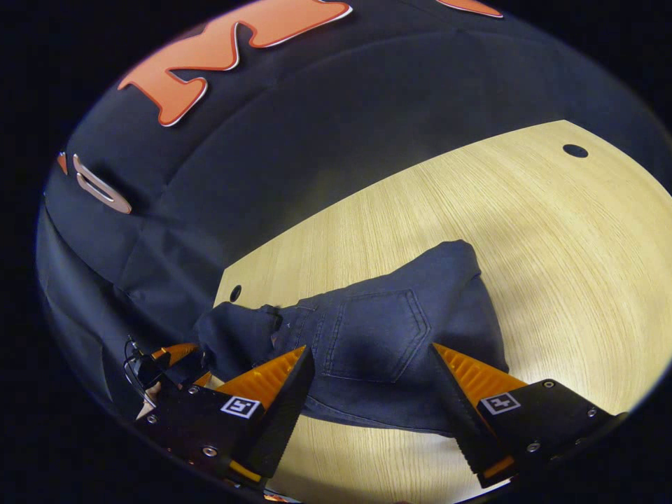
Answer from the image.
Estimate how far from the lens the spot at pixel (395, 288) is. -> Estimated at 22.4 centimeters.
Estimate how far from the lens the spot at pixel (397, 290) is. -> Estimated at 21.8 centimeters.
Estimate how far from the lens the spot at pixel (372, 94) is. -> Estimated at 25.9 centimeters.
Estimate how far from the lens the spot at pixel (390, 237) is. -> Estimated at 33.2 centimeters.
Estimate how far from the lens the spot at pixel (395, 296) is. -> Estimated at 21.3 centimeters.
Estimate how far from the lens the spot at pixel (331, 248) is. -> Estimated at 40.2 centimeters.
